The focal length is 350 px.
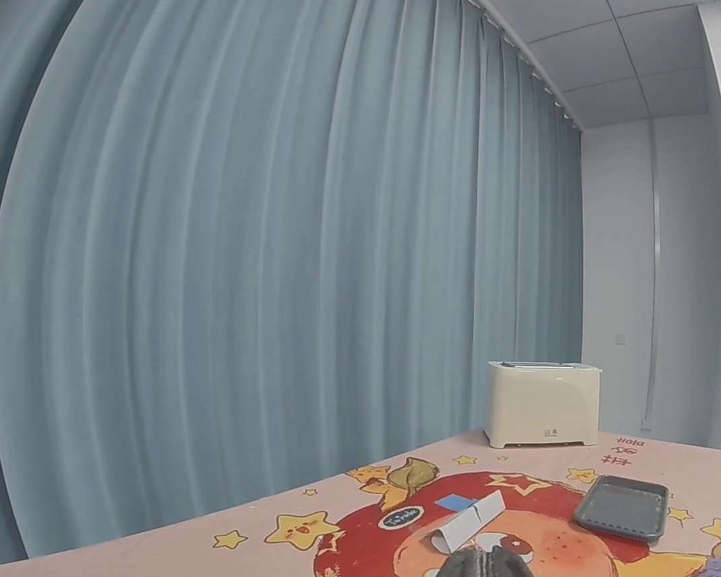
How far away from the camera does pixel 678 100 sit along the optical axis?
6.200 ft

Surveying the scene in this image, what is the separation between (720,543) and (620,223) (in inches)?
113.72

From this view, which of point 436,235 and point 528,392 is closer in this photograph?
point 528,392

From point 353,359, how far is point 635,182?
107.66 inches

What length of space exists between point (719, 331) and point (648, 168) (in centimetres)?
145.3

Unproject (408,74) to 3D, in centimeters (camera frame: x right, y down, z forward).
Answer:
(14.0, -87.3, 135.9)

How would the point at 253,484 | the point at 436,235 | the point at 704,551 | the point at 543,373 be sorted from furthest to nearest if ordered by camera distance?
the point at 436,235
the point at 253,484
the point at 543,373
the point at 704,551

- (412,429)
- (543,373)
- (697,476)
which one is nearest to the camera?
(697,476)

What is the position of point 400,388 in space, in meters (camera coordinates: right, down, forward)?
(0.140, 0.367, 1.263)

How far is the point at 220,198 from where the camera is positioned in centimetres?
93.4

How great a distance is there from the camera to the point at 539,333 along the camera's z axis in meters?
1.94

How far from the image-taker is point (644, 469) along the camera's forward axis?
0.38m

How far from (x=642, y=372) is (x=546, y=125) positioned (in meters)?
2.02

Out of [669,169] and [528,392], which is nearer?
[528,392]

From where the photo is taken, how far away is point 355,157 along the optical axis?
119.8cm

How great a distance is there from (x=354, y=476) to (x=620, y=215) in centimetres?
294.7

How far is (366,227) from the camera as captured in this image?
47.17 inches

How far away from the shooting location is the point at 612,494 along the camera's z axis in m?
0.32

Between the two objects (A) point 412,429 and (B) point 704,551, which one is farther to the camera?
(A) point 412,429

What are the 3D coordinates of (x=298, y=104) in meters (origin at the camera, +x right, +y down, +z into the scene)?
(-0.210, -0.561, 1.077)

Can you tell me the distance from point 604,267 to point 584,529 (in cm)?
277.7

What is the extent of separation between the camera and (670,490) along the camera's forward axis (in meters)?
0.30

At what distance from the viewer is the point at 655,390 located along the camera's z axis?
191.8cm
